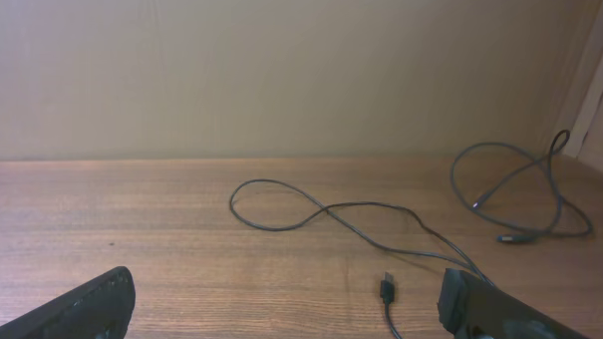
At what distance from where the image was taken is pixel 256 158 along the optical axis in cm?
63.2

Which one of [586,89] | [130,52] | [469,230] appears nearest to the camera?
[469,230]

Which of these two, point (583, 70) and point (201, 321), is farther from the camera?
point (583, 70)

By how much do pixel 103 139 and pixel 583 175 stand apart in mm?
872

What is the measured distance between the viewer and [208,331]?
29.0 centimetres

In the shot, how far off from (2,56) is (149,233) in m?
0.450

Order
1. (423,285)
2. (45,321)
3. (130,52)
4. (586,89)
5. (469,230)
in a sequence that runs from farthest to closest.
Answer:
(586,89) > (130,52) > (469,230) > (423,285) > (45,321)

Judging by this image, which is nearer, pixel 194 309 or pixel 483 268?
pixel 194 309

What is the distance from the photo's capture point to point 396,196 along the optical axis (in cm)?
49.8

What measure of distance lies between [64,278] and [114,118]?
1.145 ft

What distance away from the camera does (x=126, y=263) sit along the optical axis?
0.366 meters

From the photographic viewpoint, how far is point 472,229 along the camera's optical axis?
1.397ft

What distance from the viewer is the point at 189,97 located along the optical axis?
587 millimetres

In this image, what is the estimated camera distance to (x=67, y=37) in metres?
0.534

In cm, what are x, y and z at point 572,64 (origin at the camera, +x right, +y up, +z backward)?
(48.1, 18.7, -58.1)

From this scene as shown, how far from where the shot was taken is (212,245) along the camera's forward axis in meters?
0.396

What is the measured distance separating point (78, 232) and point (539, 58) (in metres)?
0.785

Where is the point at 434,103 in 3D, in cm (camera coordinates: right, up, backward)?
(24.6, 12.4, -60.6)

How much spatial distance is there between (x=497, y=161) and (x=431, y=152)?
4.67 inches

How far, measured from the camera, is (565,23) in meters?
0.550

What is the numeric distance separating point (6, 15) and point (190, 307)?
0.584 m

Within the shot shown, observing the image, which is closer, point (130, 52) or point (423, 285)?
point (423, 285)

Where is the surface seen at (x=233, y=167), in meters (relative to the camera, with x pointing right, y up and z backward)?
(-0.125, 0.005, -0.594)
